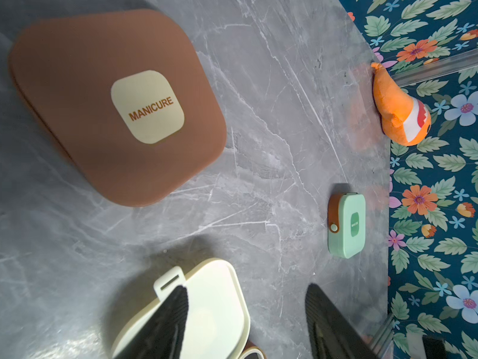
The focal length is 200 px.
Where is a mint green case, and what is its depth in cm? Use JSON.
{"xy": [346, 242], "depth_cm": 35.0}
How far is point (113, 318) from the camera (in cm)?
14.2
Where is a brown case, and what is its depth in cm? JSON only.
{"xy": [72, 55], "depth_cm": 10.7}
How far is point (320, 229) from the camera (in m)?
0.341
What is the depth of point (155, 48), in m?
0.136
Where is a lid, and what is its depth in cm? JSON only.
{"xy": [217, 331], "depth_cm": 19.2}
